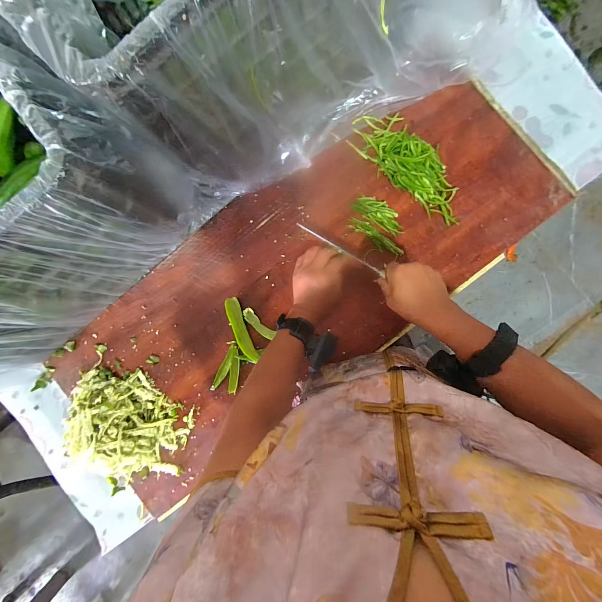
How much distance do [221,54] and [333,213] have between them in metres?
0.279

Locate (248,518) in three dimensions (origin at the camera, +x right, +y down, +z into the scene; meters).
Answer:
(-0.038, 0.155, 0.187)

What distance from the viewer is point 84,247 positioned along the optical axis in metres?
0.361

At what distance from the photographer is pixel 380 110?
48.4cm

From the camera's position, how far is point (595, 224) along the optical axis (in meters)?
1.136

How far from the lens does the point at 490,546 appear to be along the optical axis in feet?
0.500

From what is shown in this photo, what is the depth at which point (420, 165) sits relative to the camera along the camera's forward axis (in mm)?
472

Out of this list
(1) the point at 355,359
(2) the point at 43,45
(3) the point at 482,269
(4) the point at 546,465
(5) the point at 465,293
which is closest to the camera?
(4) the point at 546,465

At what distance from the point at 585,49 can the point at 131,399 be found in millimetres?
2239

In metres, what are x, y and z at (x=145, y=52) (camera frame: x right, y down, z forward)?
(-0.141, -0.226, 0.237)

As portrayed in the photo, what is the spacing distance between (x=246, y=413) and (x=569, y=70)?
78.4cm

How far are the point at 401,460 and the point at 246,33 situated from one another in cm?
44.5

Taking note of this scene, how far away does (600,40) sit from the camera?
117.6 centimetres

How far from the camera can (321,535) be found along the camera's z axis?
6.46 inches

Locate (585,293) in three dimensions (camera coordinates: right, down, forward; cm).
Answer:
(123.1, -3.4, 113.4)

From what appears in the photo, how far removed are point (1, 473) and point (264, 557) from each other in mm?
1618

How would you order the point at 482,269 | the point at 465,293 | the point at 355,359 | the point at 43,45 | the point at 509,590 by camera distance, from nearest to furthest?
the point at 509,590, the point at 43,45, the point at 355,359, the point at 482,269, the point at 465,293

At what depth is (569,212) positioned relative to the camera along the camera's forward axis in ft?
3.758

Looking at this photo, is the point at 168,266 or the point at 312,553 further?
the point at 168,266

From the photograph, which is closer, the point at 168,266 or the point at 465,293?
the point at 168,266

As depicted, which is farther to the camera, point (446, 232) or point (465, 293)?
point (465, 293)

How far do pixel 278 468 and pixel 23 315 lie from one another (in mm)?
399

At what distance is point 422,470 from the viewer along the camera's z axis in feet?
0.664
